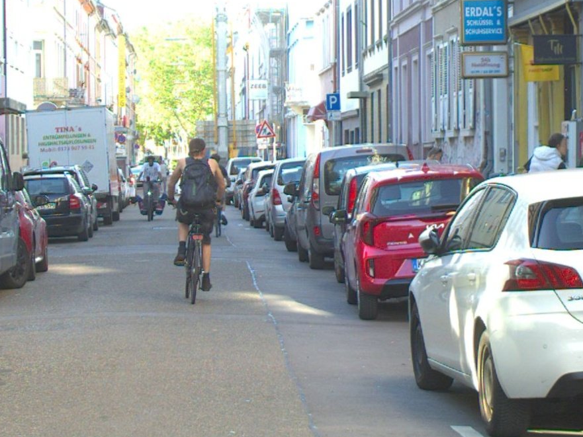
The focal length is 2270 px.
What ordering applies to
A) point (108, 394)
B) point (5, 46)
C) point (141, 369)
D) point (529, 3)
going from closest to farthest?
1. point (108, 394)
2. point (141, 369)
3. point (529, 3)
4. point (5, 46)

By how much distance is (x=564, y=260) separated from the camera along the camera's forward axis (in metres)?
12.3

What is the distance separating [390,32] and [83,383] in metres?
54.4

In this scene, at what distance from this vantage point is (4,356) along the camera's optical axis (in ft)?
57.0

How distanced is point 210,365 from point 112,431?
3982 millimetres

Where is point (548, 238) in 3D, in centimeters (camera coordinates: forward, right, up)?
(1254, 141, -11)

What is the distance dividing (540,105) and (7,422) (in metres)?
24.6

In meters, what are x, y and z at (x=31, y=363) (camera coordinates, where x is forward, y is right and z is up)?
(16.68, -1.92, -1.06)

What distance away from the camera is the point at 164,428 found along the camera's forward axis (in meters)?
12.7

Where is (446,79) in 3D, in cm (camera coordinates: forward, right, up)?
(5253, 358, 320)

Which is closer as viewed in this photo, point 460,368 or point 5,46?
point 460,368

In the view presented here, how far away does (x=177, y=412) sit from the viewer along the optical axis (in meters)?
13.4

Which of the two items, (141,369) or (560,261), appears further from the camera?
(141,369)

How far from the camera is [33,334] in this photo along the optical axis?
19.4 meters

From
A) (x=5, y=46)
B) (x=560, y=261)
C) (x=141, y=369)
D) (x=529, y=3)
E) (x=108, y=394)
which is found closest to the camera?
(x=560, y=261)

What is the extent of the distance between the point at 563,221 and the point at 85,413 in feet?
10.1

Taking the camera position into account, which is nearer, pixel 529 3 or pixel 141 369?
pixel 141 369

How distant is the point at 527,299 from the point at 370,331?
7.96 m

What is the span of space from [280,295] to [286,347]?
6.97m

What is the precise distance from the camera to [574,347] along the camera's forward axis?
12175mm

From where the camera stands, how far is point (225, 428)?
1272 centimetres

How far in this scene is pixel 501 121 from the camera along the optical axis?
42.2m

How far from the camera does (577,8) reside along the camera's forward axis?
3327cm
